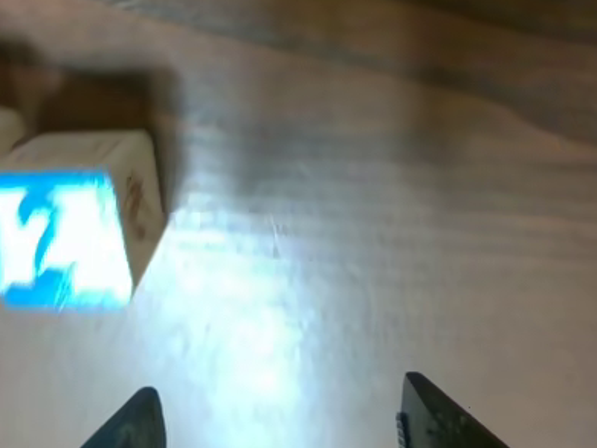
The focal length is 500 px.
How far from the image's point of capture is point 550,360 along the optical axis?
0.149 meters

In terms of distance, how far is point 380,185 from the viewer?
126mm

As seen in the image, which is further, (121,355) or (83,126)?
(121,355)

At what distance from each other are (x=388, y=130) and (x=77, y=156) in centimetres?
7.0

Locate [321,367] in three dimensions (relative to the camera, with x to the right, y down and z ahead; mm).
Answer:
(7, 44, 151)

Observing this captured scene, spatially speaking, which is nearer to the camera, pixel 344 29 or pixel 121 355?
pixel 344 29

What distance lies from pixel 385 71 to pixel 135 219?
6.5 centimetres

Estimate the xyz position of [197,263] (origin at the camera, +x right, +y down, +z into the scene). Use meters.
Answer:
(-0.028, 0.011, 0.135)

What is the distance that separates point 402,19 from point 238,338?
95mm

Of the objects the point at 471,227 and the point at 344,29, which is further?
the point at 471,227

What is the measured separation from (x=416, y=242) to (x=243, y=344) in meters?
0.059

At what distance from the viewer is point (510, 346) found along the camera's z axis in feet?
0.481

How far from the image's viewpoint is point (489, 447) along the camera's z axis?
0.066 meters

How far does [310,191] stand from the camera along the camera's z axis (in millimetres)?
126

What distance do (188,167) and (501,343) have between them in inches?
4.02

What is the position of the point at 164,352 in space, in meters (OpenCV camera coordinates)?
(-0.041, 0.039, 0.148)

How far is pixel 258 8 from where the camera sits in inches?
4.25

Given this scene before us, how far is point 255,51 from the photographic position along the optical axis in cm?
11.2

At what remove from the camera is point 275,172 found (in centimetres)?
12.4

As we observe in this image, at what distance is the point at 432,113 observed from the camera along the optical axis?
118mm

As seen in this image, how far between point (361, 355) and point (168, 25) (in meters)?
0.103
